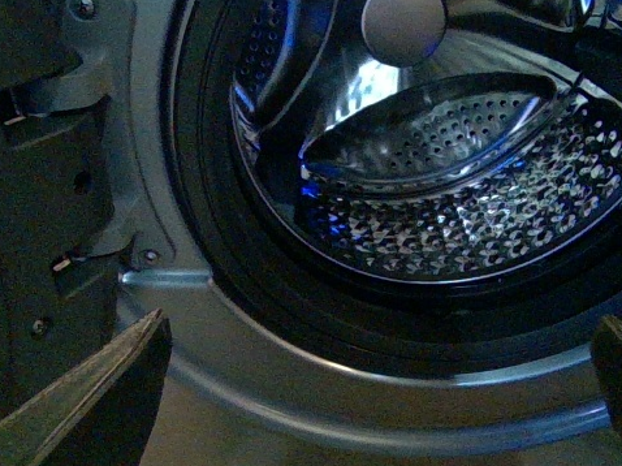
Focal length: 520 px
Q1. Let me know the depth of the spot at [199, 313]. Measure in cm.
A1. 33.8 centimetres or so.

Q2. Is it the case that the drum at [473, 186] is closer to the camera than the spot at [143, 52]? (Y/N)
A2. N

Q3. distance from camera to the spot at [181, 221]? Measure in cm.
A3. 30.5 centimetres.

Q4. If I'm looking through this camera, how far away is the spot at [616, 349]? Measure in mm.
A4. Maybe 88 millimetres.

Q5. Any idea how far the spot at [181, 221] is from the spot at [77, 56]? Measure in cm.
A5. ~10.4 centimetres

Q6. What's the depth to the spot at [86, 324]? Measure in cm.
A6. Maybe 27.4 centimetres.

